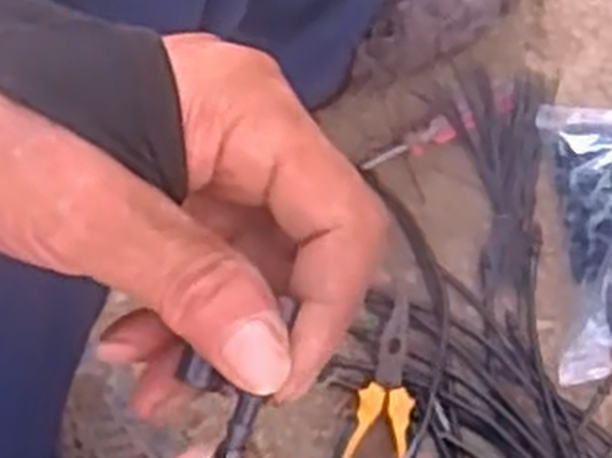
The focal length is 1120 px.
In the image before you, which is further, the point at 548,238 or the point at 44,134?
the point at 548,238

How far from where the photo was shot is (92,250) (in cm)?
25.2

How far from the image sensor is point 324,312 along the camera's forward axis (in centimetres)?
25.6

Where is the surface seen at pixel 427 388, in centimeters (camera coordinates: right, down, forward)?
(8.4, 11.0, 78.1)

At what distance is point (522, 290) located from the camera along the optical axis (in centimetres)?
79.4

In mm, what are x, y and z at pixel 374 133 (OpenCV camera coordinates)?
(50, -69, 811)

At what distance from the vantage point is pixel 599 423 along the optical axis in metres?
0.77

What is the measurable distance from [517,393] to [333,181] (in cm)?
54.3

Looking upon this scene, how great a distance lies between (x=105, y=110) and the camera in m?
0.25

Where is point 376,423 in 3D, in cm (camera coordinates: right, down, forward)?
(4.8, 13.1, 76.5)

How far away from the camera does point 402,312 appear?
780mm

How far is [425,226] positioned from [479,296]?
6.6cm

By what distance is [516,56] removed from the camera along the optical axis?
2.683 feet

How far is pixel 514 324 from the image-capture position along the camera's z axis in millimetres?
787

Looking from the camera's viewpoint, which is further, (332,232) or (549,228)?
(549,228)

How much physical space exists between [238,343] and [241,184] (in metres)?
0.04

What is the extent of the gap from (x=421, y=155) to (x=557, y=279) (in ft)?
0.44

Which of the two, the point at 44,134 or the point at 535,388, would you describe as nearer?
the point at 44,134

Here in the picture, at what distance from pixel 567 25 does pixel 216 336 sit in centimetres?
62.6

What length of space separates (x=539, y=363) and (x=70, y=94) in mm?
584

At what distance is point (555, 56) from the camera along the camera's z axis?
0.81m
